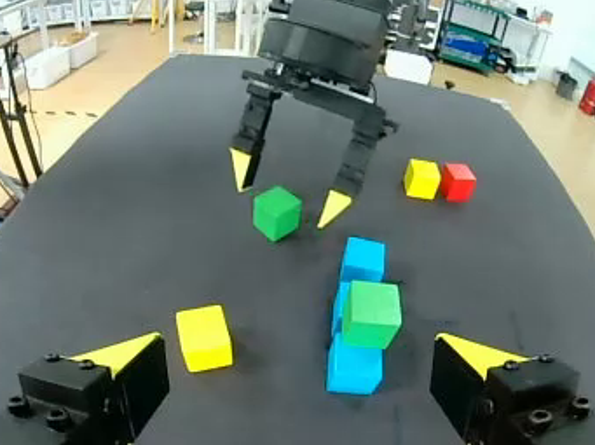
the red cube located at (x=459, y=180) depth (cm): 38
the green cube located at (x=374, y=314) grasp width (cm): 3
